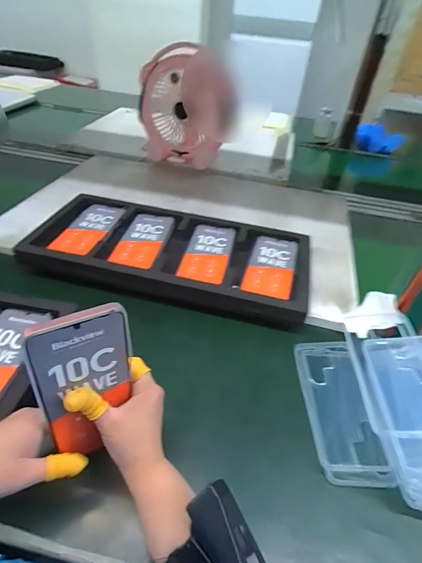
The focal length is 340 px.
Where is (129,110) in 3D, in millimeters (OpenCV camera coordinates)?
(-304, -635, 1266)

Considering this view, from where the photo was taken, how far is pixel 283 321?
527 millimetres

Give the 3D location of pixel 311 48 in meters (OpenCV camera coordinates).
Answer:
(0.613, -1.424, 2.087)

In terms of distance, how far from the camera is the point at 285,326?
0.528m

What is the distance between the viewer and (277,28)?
1.919 m

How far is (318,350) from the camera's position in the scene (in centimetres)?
49.9

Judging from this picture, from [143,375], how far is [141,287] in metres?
0.217

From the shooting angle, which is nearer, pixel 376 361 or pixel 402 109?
pixel 376 361

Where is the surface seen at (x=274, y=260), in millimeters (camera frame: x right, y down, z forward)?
(112, -37, 602)

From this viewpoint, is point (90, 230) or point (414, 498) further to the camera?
point (90, 230)

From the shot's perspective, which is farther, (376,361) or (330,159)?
(330,159)

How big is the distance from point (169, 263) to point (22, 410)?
304 millimetres

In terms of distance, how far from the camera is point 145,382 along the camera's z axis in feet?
1.105

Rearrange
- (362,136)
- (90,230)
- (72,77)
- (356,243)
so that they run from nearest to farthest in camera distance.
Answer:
(90,230) < (356,243) < (362,136) < (72,77)

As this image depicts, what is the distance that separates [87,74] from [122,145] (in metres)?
1.745

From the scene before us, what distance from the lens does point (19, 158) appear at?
3.123 ft

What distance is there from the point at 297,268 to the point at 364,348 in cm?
18.0

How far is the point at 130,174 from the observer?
871mm

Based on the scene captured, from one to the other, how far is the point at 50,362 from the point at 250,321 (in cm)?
32.5

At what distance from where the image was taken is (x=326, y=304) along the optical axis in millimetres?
561

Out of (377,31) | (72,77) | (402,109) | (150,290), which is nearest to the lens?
(150,290)

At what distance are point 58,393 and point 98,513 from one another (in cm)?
15.1

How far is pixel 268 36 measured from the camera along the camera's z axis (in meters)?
1.966
